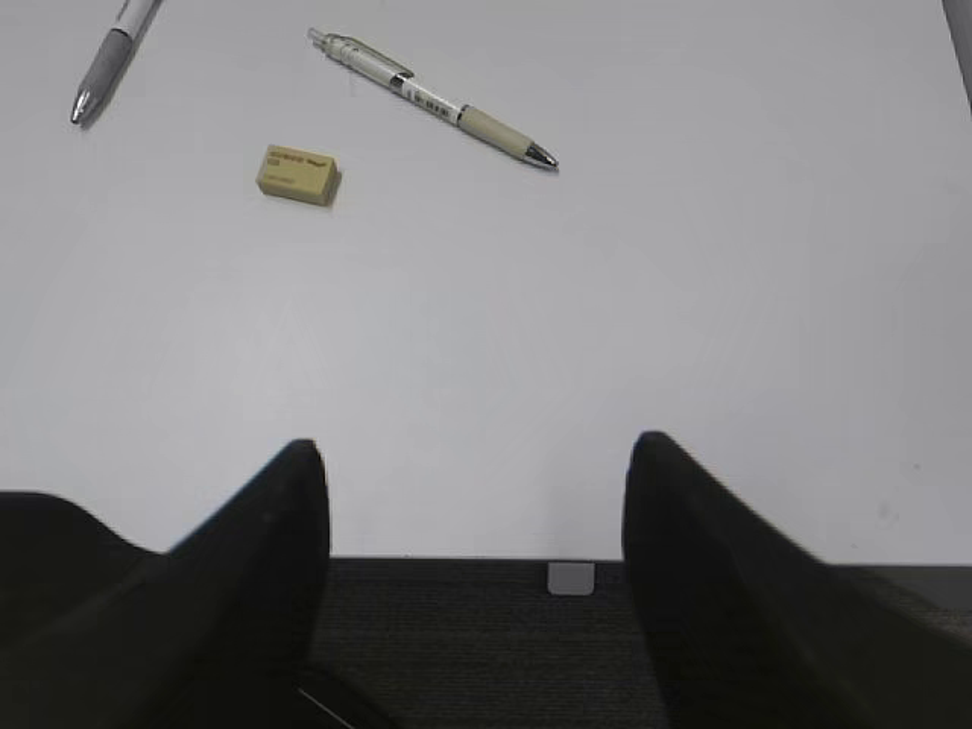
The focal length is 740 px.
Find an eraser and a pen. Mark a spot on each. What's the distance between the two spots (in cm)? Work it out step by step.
Eraser: at (292, 173), depth ≈ 35.0 cm
Pen: at (350, 52), depth ≈ 37.8 cm
Gap in the image plane ≈ 7.1 cm
Depth gap = 37.8 - 35.0 = 2.8 cm
Straight-line distance = √(gap in the image plane² + depth gap²) = √(7.1² + 2.8²) = 7.6 cm
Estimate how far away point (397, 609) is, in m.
0.969
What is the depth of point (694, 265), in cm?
35.3
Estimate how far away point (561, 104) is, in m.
0.383
